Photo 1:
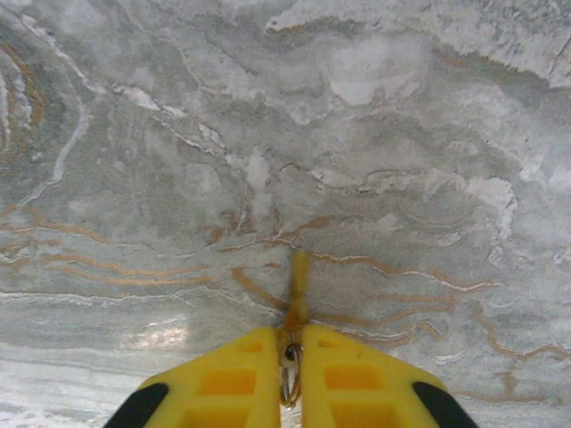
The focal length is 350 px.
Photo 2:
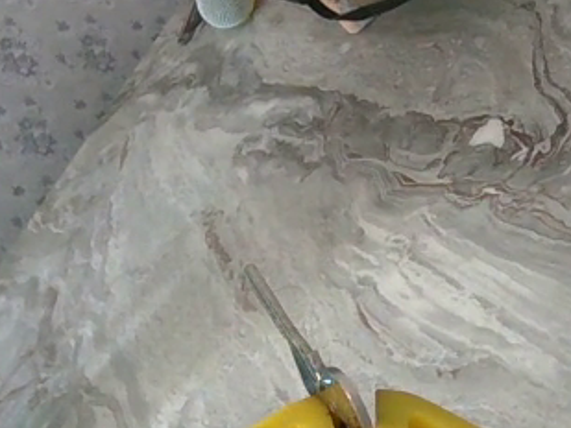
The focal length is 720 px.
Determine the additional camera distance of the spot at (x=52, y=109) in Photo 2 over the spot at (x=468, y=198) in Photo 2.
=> 456 millimetres.
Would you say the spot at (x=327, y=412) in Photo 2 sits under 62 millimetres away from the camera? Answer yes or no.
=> No.
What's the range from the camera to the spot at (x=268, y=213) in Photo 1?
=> 89 millimetres.
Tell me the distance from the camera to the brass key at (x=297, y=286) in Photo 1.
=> 93 millimetres.
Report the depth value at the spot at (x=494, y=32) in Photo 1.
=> 81 millimetres.
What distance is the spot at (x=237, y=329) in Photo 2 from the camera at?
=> 418 millimetres.
